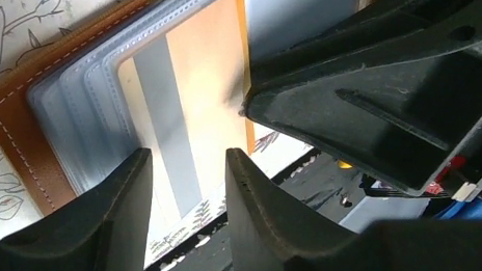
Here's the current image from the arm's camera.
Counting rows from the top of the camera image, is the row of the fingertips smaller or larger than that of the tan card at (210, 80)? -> larger
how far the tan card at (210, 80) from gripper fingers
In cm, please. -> 2.7cm
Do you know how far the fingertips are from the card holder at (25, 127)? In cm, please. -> 5.3cm
